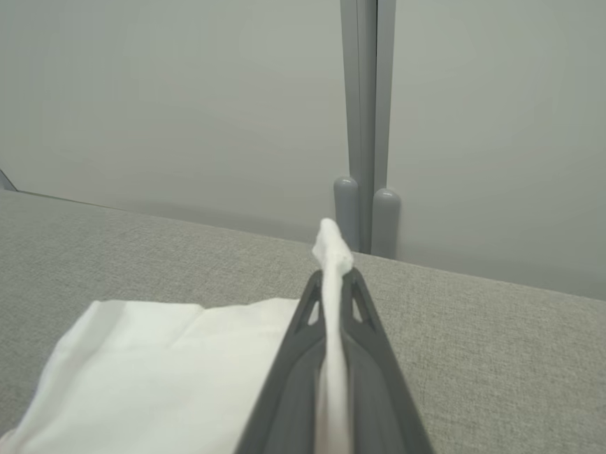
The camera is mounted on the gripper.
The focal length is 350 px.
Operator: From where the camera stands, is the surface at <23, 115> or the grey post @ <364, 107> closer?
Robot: The grey post @ <364, 107> is nearer.
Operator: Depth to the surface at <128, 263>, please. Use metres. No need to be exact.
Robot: 0.25 metres, roughly.
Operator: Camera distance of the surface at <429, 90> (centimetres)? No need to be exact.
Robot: 39 centimetres.
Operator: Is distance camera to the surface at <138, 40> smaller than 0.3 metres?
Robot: no
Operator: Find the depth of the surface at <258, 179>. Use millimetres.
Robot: The depth is 607 millimetres.
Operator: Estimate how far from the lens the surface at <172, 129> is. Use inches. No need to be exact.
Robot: About 24 inches.
